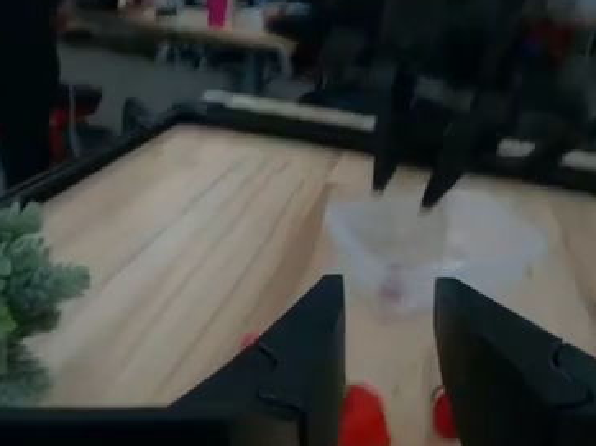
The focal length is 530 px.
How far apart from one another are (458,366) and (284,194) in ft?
1.739

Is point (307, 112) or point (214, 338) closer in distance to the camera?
point (214, 338)

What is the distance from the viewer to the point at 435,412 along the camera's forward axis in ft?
1.082

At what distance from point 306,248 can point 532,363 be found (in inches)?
17.46

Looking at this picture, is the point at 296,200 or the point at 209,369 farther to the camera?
the point at 296,200

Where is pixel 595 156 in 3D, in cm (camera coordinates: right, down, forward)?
(46.6, -10.4, 79.2)

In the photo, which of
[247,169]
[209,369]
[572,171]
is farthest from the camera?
[572,171]

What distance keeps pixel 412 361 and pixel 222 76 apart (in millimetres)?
3769

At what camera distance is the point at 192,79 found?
393.5cm

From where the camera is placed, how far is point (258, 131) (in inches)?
31.39

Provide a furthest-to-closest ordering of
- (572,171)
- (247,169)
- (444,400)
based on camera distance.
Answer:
(572,171) → (247,169) → (444,400)

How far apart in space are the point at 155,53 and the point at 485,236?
395.1 cm

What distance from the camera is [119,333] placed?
1.260 feet

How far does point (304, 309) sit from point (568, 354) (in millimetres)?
41

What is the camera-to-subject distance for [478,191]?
0.672m

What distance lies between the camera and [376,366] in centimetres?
37.2

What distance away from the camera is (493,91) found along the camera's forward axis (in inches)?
12.52

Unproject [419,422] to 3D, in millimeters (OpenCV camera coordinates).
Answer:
(77, 125, 331)

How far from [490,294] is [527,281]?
0.174 ft

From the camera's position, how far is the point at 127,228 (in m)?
0.515

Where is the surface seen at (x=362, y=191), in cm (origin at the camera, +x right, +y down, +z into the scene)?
(7.9, -3.9, 64.0)

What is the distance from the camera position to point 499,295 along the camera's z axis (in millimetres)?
461

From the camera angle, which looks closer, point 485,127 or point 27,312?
point 27,312
